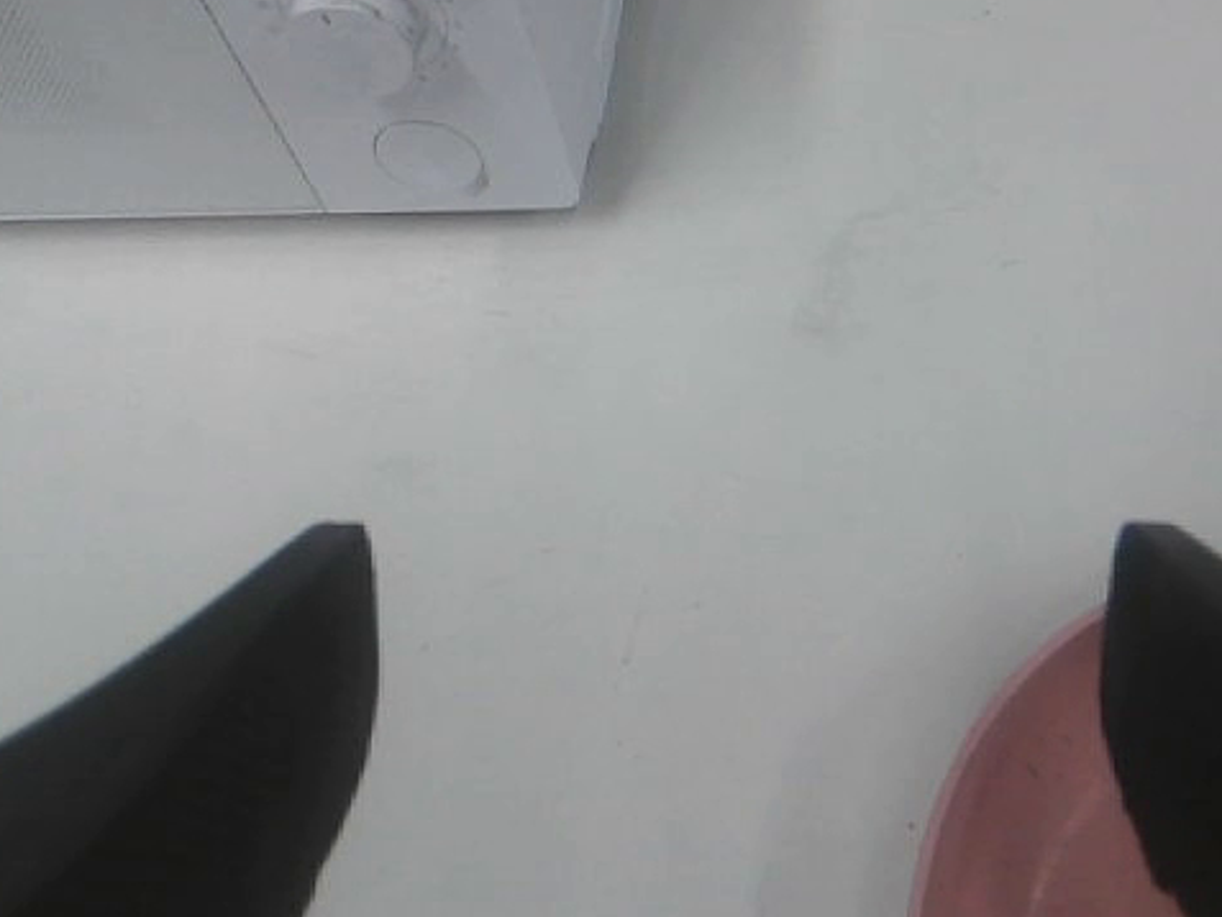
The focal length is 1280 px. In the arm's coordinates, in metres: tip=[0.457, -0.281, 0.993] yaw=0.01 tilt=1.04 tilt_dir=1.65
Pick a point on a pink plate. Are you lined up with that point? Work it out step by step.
Pink plate: at (1049, 803)
Where the gripper would land, going straight down: below the image
Error right in the image ≈ 0.057 m
Error up in the image ≈ 0.046 m
Image right, in the arm's axes = (cos(yaw), sin(yaw)) = (cos(0.01), sin(0.01)) = (1.000, 0.010)
Image up, in the arm's axes = (-sin(yaw), cos(yaw)) = (-0.010, 1.000)
Move = error right × image right + error up × image up = 0.057 × (1.000, 0.010) + 0.046 × (-0.010, 1.000) = (0.057, 0.047) m
Target = tip + move = (0.457, -0.281) + (0.057, 0.047) = (0.514, -0.234) m
Length of the move = √(0.057² + 0.047²) = 0.074 m
Lined up (within 0.02 m)? 0.074 ≥ 0.02, so no
